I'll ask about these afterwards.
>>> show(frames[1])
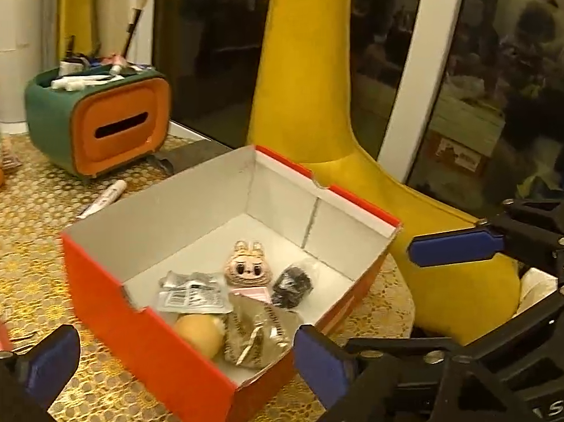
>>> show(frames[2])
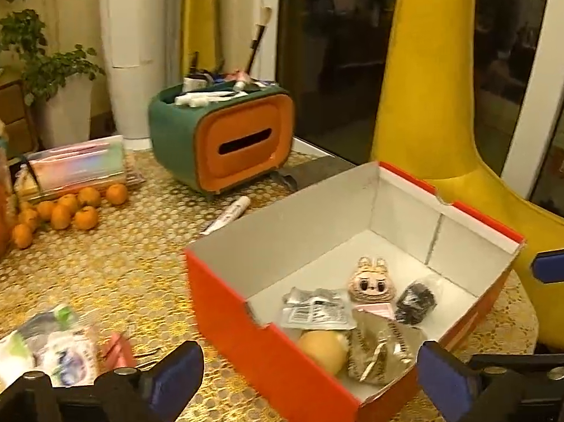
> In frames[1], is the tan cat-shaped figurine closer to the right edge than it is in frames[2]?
No.
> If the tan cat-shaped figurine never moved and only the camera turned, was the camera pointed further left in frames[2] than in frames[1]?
Yes.
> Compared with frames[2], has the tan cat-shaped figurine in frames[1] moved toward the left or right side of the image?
Left.
